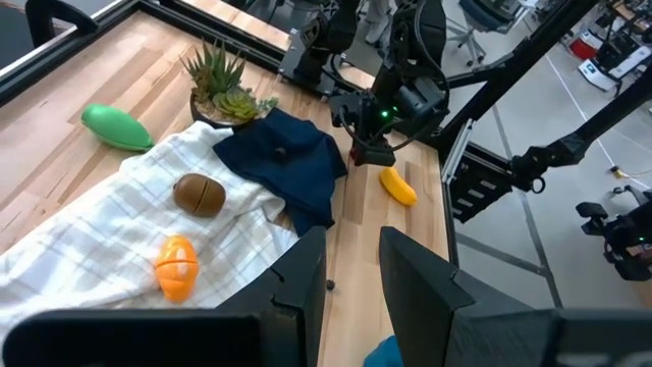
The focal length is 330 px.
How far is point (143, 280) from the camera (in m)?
0.36
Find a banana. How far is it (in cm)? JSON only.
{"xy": [394, 184], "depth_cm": 63.9}
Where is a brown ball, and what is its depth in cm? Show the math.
Pixel: (198, 192)
Endpoints: (176, 182), (222, 208)
Span in the image = sqrt((222 - 176)**2 + (208 - 182)**2) = 53 px
True span ~ 6.5 cm
Distance = focal length * true span / span in the image = 330 * 6.5 / 53 = 40.5 cm
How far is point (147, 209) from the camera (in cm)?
41.6
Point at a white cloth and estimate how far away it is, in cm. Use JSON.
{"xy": [79, 264], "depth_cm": 34.4}
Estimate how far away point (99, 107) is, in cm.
44.5
